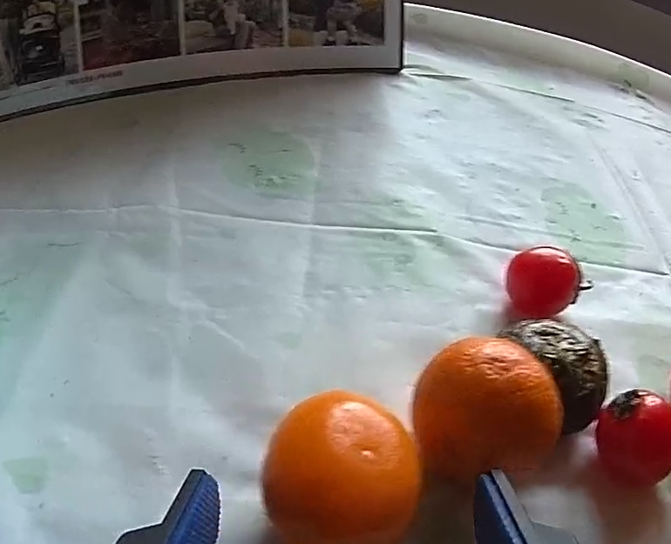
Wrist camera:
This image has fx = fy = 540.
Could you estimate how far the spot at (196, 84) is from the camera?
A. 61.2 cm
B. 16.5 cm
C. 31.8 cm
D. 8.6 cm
C
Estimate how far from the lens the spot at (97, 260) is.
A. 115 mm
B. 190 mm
B
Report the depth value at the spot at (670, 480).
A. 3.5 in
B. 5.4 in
B
